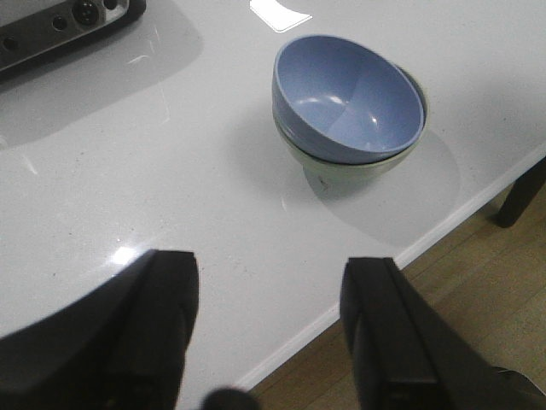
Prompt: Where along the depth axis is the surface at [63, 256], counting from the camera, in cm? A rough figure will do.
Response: ~37 cm.

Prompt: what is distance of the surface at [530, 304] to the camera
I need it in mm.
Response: ~1097 mm.

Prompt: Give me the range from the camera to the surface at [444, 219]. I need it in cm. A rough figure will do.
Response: ~37 cm.

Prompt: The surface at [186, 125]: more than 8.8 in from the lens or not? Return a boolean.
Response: True

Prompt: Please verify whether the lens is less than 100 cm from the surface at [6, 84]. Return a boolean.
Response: True

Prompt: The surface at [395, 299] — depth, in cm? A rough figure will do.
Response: ~10 cm.

